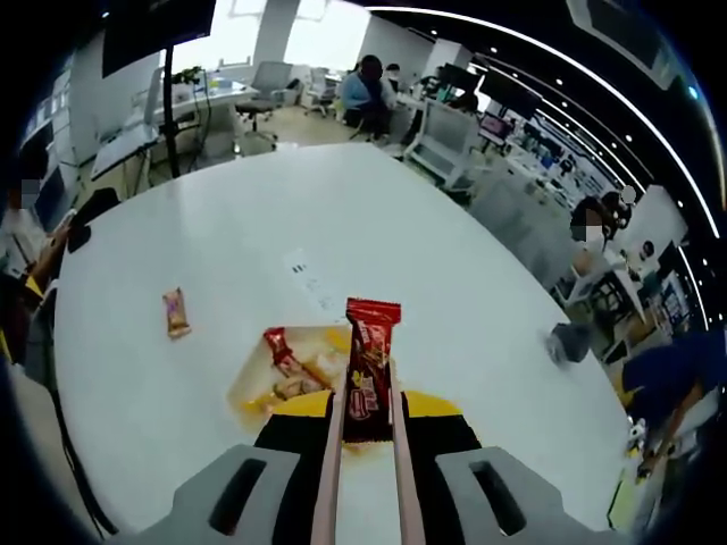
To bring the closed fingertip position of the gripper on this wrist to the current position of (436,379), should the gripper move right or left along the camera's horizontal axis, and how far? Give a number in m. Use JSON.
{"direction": "right", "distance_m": 0.101}

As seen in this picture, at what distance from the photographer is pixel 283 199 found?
527 millimetres

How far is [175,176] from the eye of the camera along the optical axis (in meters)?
0.668

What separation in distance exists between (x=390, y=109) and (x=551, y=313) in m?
2.163

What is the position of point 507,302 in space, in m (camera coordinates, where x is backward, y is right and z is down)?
(-0.519, 0.343, 0.053)

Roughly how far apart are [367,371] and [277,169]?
65.4 cm

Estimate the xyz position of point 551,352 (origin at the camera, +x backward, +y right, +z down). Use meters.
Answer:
(-0.459, 0.466, 0.182)

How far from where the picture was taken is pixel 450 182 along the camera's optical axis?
147.8cm

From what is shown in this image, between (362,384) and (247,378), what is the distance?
23.3 cm

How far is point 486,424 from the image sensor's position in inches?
12.56

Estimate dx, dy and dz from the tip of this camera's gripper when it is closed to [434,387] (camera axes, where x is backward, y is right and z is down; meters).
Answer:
(-0.216, 0.095, 0.114)

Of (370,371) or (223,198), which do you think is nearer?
(370,371)

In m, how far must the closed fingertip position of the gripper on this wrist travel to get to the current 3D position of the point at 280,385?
0.206

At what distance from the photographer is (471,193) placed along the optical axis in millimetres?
1694

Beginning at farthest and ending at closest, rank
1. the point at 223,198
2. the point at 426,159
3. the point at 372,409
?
the point at 426,159 > the point at 223,198 > the point at 372,409

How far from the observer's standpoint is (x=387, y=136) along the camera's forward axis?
195.1 cm

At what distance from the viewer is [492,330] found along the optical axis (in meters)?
0.451

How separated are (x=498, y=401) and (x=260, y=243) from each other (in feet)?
1.754

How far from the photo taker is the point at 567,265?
2.132ft

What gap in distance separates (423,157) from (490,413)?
5.699 feet

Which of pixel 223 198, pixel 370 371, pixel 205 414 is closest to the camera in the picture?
pixel 370 371

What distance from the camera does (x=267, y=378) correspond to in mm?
284

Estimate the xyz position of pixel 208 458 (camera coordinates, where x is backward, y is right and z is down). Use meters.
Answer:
(-0.191, -0.202, 0.226)

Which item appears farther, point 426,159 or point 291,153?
point 426,159

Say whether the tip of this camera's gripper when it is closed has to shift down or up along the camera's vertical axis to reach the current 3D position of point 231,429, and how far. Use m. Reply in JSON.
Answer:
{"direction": "down", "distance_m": 0.136}

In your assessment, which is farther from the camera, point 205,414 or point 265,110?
point 265,110

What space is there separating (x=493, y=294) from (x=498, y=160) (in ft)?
6.420
